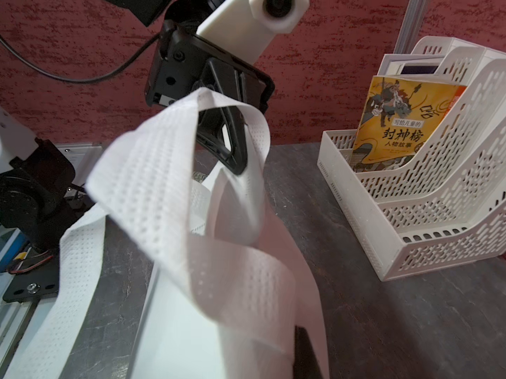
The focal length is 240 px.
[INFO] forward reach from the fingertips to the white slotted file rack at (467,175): 31.7 centimeters
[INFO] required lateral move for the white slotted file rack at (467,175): Right
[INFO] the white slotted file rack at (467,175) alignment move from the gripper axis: Right: 29.7 centimeters, down: 4.5 centimeters
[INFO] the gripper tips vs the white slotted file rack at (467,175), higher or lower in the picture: Lower
